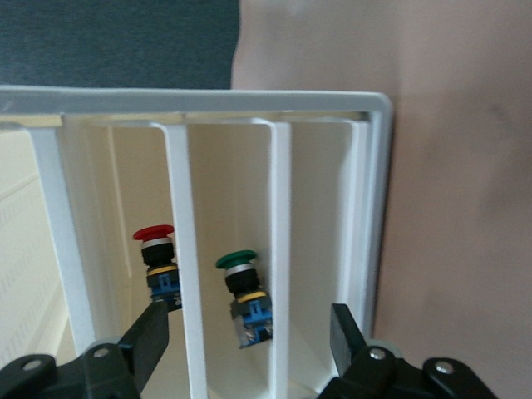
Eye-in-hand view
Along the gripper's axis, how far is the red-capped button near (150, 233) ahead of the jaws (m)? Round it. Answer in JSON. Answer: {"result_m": 0.13}
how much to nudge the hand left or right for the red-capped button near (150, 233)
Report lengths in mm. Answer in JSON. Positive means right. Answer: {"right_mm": -98}
